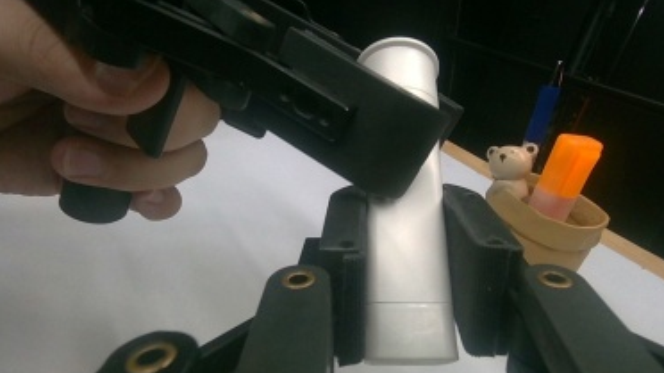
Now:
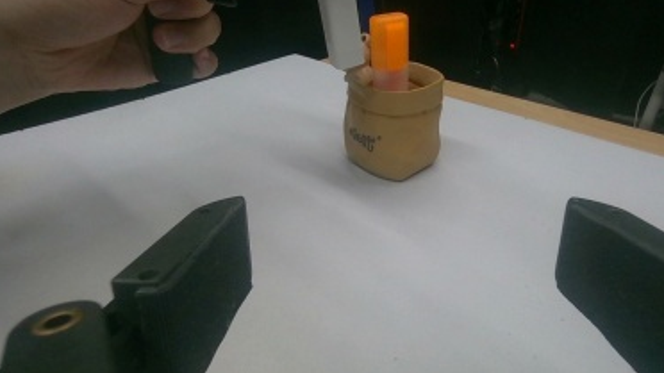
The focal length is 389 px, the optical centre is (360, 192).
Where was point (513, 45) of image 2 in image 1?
hidden
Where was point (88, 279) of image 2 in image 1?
hidden
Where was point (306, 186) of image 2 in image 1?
hidden
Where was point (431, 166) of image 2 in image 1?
hidden
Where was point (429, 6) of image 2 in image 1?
[493, 96]
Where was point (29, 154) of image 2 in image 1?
hidden
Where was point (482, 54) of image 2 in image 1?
hidden
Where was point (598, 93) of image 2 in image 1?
[635, 225]
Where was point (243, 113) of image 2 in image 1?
hidden
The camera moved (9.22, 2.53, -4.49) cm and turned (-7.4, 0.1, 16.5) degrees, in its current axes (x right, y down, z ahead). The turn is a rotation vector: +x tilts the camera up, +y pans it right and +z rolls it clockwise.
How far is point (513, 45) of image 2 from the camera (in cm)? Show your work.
Same point in image 1: hidden, so can't triangulate
Depth by eye ≈ 191.3 cm
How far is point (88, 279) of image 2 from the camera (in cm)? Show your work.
Same point in image 1: hidden, so can't triangulate
Depth by eye ≈ 24.0 cm
